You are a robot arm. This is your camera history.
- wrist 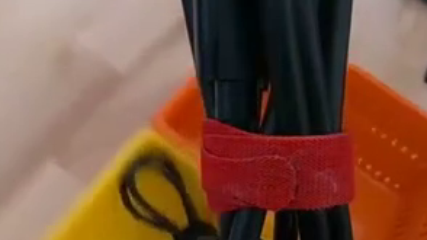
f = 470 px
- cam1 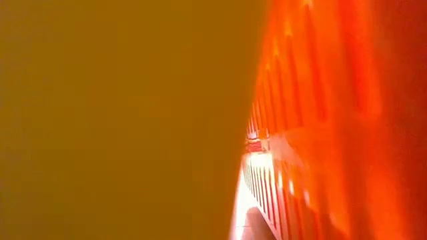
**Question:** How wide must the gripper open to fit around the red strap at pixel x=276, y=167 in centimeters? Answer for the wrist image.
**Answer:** 1.4 cm

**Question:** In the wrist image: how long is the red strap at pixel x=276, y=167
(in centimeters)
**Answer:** 3.0 cm

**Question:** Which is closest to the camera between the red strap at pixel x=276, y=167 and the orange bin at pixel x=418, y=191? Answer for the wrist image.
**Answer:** the red strap

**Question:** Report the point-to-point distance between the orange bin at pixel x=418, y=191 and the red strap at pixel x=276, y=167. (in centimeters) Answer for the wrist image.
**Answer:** 23.5 cm

